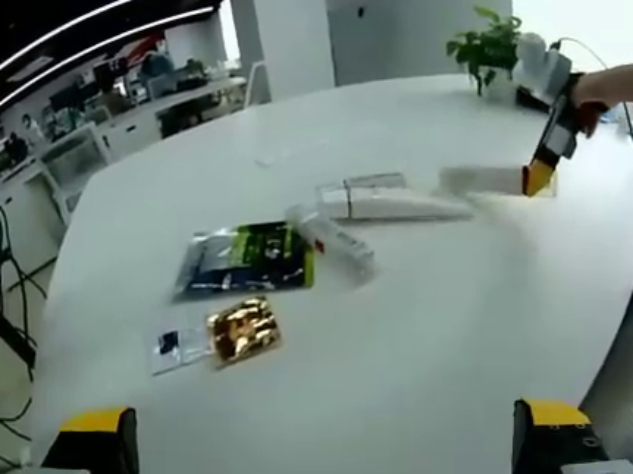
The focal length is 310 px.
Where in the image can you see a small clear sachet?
[175,345]

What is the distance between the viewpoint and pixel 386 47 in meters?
2.812

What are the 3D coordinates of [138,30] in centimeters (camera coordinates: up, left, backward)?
(347.5, 290.6, -363.0)

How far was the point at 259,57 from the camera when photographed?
8.290ft

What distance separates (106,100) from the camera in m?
3.194

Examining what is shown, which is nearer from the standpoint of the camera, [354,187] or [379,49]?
[354,187]

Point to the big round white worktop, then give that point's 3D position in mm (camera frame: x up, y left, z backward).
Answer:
(334,396), at (-116, -12, -205)

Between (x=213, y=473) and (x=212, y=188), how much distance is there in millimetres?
458

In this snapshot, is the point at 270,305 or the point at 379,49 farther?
the point at 379,49

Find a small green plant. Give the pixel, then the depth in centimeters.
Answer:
(486, 47), 77.3 centimeters

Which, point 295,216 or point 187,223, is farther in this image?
point 187,223

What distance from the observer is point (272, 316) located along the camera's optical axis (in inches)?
10.75

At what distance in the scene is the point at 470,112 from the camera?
76.6 centimetres

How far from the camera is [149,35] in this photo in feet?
12.449

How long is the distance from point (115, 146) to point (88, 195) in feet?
5.006

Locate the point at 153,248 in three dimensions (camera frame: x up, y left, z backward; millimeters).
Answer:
(-13, 233, -402)

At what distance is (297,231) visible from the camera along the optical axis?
0.361m

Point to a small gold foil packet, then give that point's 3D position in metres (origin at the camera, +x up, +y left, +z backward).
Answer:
(243, 330), at (-0.083, 0.066, -0.263)

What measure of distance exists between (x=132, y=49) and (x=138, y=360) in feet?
18.276

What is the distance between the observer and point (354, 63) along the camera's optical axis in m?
3.278

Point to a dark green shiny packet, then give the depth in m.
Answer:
(247, 259), 0.342 m

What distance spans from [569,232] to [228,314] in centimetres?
42.3

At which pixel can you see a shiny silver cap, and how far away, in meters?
(485, 182), 0.361 meters
